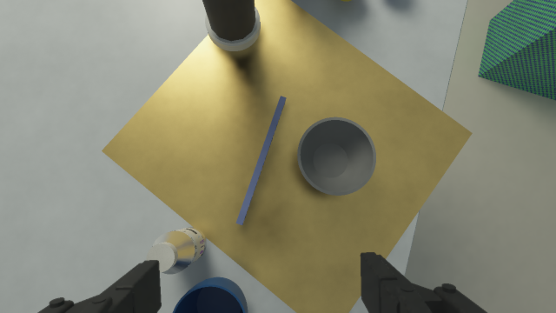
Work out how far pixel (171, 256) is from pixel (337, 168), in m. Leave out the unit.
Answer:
0.270
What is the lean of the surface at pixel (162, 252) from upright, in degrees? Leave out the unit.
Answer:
90
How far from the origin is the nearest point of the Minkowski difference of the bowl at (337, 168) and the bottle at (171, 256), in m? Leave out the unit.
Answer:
0.167
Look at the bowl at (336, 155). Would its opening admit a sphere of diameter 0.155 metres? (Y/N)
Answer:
N
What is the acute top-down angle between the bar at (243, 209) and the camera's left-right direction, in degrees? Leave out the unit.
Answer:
72
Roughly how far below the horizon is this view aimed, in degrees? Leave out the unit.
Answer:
80
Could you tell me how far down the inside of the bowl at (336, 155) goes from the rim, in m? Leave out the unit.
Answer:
0.045
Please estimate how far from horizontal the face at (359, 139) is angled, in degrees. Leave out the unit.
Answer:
65
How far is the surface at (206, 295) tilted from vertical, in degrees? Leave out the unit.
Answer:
90
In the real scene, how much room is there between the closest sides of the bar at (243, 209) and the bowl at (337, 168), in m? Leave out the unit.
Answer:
0.048
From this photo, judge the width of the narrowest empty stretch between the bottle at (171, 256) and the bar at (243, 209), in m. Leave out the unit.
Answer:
0.051
